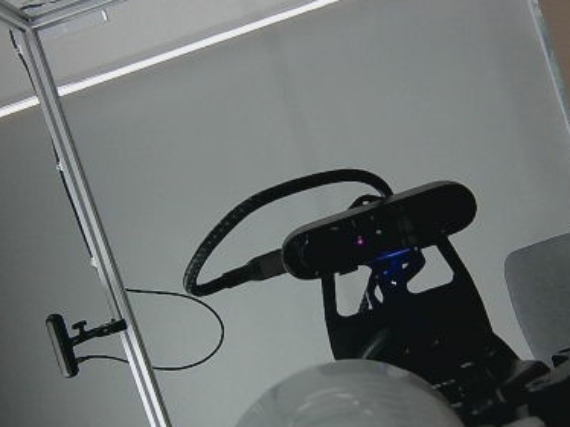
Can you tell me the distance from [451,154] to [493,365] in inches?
89.42

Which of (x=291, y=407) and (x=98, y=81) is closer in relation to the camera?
(x=291, y=407)

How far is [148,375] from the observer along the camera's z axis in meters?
1.35

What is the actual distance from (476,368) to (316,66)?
231.4cm

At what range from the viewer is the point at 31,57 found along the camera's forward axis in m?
1.34

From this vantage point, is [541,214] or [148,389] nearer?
[148,389]

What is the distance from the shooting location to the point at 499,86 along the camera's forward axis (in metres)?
2.45

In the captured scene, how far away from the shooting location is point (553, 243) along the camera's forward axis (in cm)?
200.1

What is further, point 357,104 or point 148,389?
point 357,104

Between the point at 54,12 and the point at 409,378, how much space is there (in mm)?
1343

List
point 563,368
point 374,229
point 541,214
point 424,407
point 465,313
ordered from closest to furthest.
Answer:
1. point 424,407
2. point 563,368
3. point 465,313
4. point 374,229
5. point 541,214

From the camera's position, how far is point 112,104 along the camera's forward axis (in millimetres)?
2584

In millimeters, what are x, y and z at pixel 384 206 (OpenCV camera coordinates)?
(44, -3, 309)

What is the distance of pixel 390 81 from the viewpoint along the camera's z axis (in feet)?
8.15

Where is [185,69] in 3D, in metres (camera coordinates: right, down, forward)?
(-0.350, -0.506, 2.555)

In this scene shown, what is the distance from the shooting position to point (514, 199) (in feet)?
8.03

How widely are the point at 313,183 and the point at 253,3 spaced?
2.20 metres

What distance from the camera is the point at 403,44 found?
2.48m

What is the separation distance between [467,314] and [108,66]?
246.2 centimetres

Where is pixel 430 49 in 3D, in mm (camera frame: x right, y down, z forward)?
(504, -565, 2470)

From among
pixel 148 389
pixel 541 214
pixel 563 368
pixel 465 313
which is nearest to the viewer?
pixel 563 368

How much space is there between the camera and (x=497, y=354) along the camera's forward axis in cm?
28.0

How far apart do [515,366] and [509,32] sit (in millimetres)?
2389
